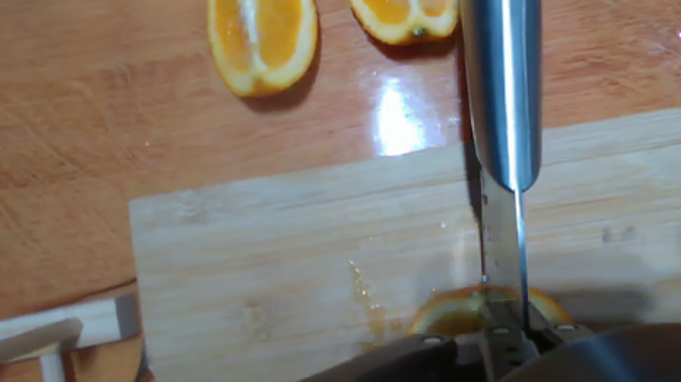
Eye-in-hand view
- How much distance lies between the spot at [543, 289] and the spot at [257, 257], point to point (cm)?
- Approximately 12.9 cm
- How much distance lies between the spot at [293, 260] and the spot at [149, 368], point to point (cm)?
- Approximately 8.1 cm
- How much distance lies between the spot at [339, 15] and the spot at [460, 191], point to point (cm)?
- Approximately 10.7 cm
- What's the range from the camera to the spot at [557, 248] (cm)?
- Approximately 28.7 cm
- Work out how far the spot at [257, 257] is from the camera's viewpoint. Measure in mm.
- Approximately 306 mm
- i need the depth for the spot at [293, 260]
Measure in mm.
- Approximately 304 mm
